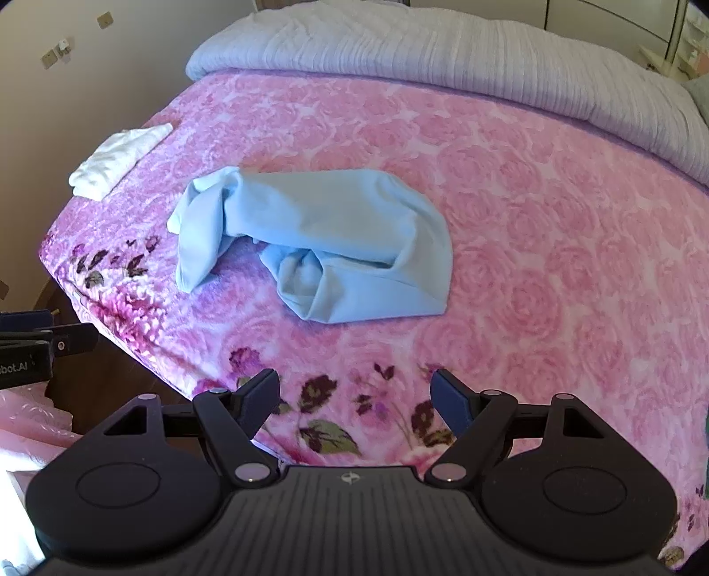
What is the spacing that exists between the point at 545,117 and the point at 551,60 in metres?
0.197

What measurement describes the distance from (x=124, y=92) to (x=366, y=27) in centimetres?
156.8

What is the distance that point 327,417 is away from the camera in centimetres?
40.8

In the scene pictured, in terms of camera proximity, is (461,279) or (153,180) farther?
(153,180)

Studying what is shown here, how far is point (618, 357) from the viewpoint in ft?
1.241

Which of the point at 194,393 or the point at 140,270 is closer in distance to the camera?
the point at 194,393

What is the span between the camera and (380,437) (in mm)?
387

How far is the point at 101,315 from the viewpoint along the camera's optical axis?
536mm

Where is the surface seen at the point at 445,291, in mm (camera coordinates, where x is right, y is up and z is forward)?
(141, 14, 466)

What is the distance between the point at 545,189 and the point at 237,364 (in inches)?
25.82

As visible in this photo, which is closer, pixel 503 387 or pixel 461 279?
pixel 503 387

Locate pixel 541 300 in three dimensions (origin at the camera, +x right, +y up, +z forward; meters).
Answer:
(0.300, 0.000, 0.448)

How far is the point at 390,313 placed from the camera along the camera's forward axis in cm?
45.7

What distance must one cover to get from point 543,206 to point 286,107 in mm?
713

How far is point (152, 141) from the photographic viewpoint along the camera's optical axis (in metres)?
0.789

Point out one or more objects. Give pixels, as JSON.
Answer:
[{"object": "cream wall", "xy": [133, 53]}]

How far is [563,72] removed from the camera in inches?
22.75

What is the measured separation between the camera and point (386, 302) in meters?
0.455
